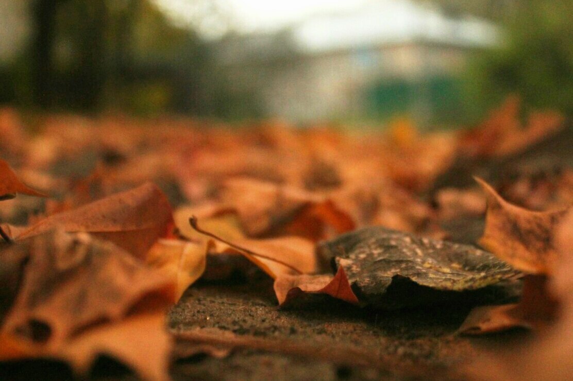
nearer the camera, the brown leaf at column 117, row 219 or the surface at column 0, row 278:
The surface at column 0, row 278
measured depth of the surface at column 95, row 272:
30.5 cm
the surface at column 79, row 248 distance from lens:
31.1 cm
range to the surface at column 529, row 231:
34.9 cm
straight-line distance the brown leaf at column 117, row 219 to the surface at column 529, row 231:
18.7 cm
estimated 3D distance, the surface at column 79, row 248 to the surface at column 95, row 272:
1.3 cm
